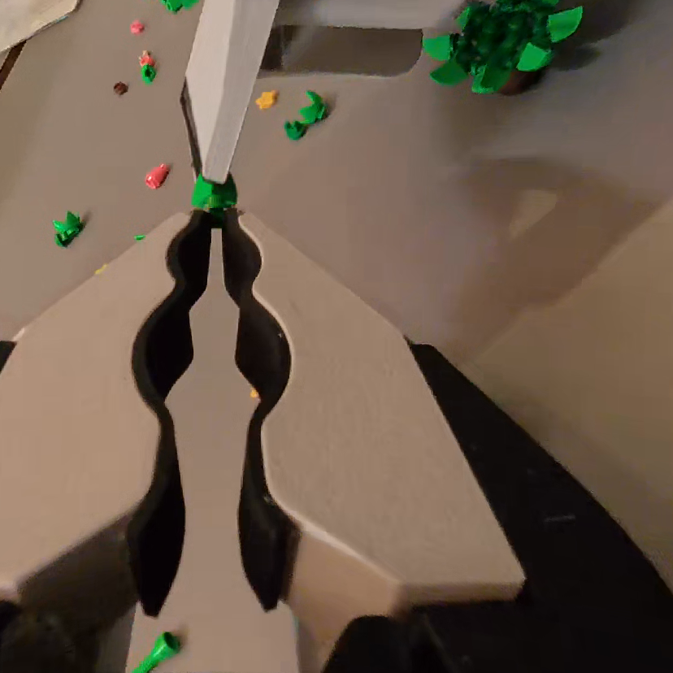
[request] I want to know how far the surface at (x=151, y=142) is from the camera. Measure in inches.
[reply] 12.6 inches
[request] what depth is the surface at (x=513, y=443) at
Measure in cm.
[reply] 8.7 centimetres
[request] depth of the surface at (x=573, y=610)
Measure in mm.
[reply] 71 millimetres
